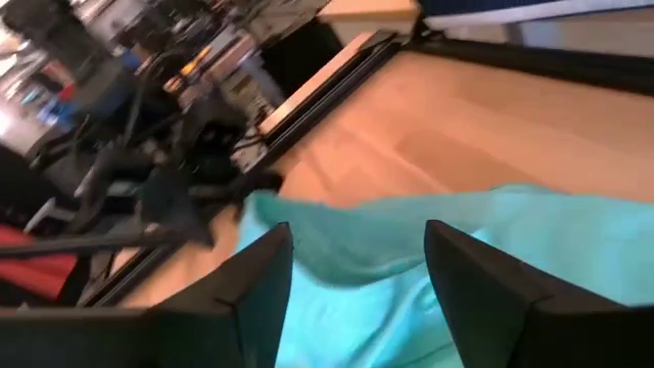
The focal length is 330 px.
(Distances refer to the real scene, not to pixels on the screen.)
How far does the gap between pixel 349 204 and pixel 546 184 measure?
191 millimetres

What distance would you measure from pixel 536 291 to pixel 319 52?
199.2 centimetres

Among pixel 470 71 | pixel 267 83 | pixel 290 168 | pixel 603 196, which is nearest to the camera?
pixel 603 196

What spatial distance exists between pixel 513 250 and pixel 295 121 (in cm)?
42.6

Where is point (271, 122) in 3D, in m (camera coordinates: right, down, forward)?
(-0.108, -0.123, 0.654)

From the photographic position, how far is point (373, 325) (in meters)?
0.215

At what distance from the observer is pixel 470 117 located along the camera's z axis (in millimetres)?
352

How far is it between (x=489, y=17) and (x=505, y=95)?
0.330 ft

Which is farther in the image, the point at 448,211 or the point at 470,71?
the point at 470,71

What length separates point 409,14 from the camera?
578 mm

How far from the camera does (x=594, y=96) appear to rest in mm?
277

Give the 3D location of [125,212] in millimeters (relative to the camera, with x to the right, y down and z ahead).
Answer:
(-172, 23, 282)

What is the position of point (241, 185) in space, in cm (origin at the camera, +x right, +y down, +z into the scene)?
(-8.8, 0.1, 34.5)

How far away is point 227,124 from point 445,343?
0.259 metres

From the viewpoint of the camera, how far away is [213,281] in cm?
6.6

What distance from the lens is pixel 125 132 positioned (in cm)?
32.1

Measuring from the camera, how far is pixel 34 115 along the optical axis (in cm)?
259.2

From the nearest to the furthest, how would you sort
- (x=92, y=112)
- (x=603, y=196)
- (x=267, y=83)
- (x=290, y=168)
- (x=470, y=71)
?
(x=603, y=196)
(x=92, y=112)
(x=470, y=71)
(x=290, y=168)
(x=267, y=83)

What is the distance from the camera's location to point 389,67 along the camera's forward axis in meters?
0.537

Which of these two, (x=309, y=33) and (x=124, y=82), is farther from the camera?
(x=309, y=33)

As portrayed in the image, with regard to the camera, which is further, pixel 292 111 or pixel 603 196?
pixel 292 111

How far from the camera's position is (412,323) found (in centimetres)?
21.6

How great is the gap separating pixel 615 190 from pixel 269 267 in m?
0.255
